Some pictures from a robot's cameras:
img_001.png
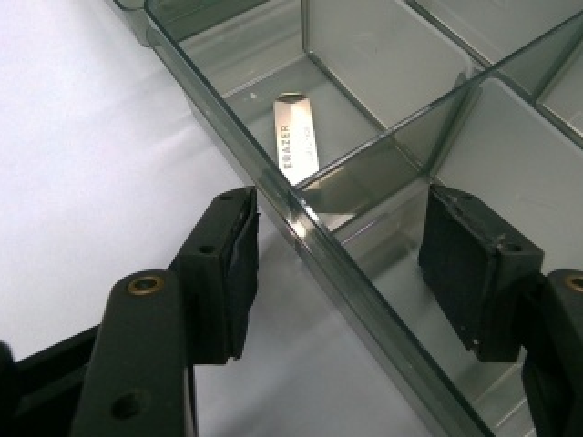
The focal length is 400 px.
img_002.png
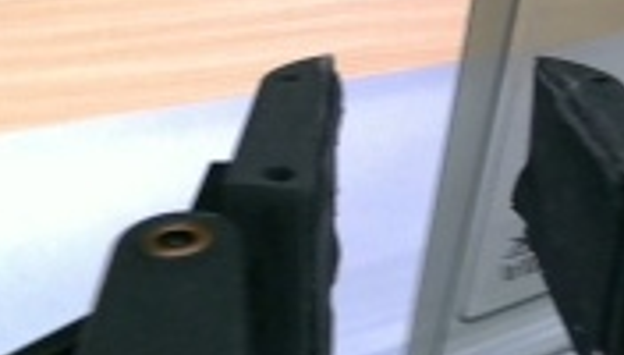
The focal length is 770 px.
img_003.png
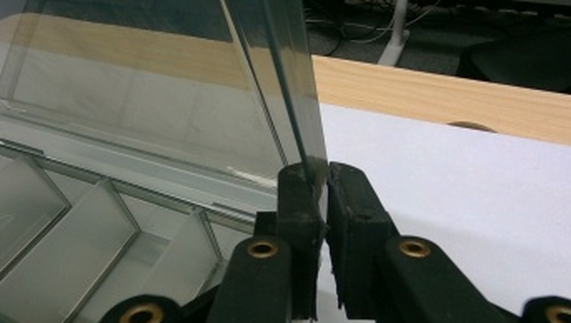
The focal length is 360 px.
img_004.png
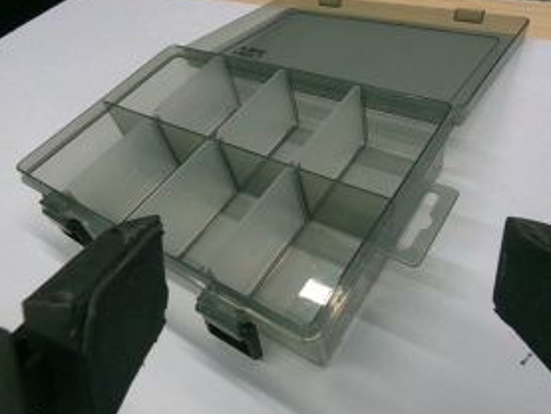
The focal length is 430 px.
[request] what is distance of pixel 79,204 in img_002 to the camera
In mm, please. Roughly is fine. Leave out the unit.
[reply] 239
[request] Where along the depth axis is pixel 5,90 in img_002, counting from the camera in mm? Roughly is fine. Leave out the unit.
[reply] 283
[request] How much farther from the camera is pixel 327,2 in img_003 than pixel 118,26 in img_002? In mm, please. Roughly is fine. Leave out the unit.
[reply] 1233
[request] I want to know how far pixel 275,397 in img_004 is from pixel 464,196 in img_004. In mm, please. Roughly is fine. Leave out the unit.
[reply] 133
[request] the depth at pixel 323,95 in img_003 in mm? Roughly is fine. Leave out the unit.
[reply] 300
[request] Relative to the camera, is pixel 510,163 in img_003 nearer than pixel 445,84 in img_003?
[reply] yes
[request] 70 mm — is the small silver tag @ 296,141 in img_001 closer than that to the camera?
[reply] no
